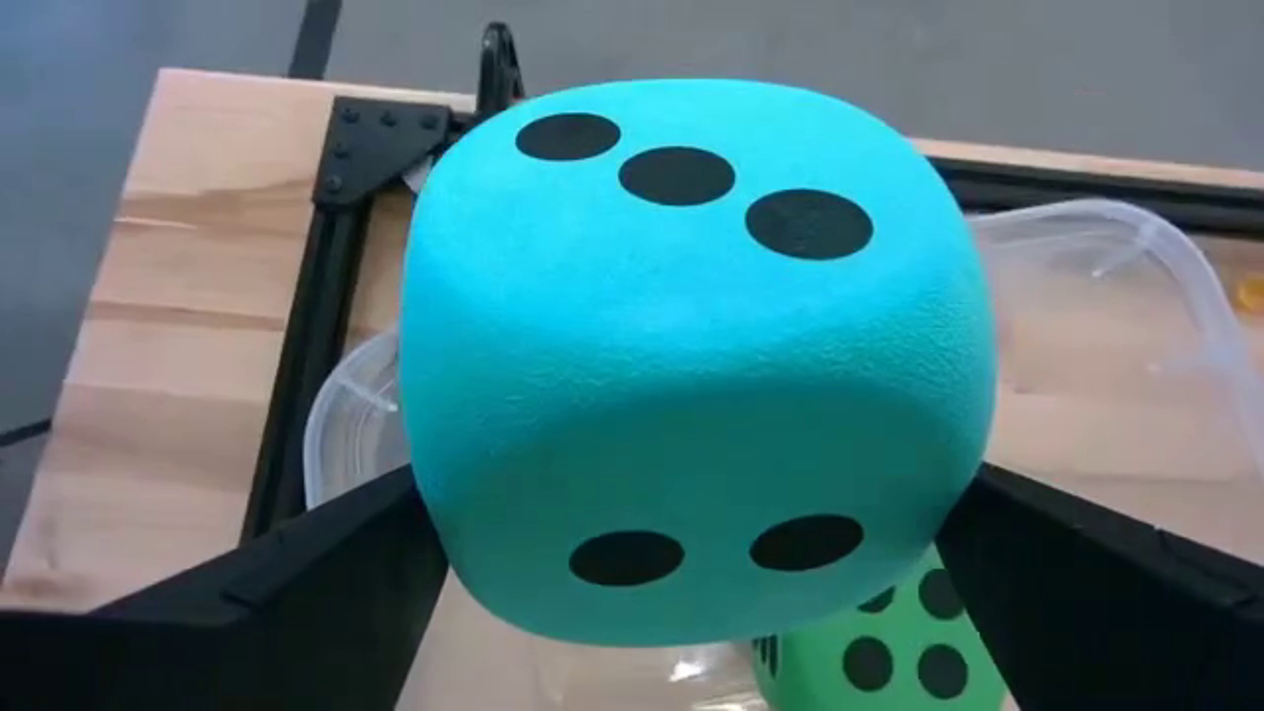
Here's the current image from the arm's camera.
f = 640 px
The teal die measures 7.3 cm across.
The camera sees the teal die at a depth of 6.8 cm.
